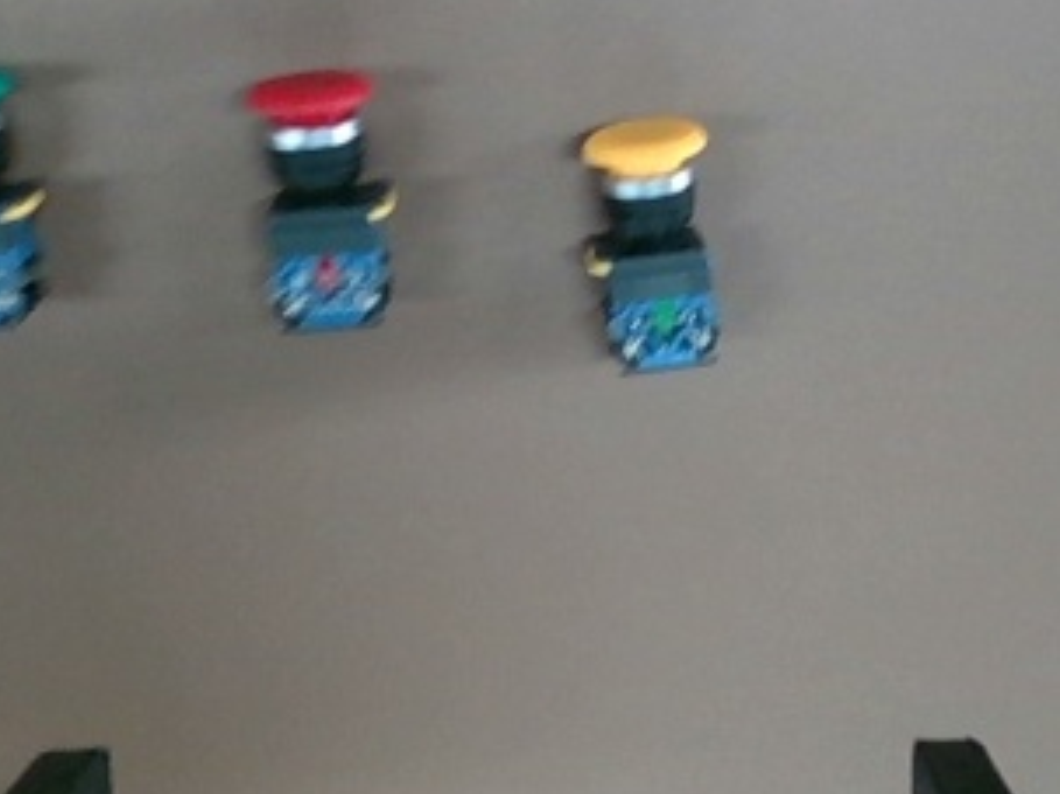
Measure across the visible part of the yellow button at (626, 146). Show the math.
Actual size ≈ 3.9 cm
Opposite edges: (582, 146), (704, 146)
Size in pixels = 704 − 582 = 122 px
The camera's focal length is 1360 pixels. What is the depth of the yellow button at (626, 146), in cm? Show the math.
Distance = focal length × actual size / size in pixels = 1360 × 3.9 / 122 = 43.5 cm
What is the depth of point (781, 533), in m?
0.496
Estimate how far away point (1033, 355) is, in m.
0.484
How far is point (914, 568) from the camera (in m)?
0.505
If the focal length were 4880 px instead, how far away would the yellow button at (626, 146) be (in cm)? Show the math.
Distance = focal length × actual size / size in pixels = 4880 × 3.9 / 122 = 156.0 cm
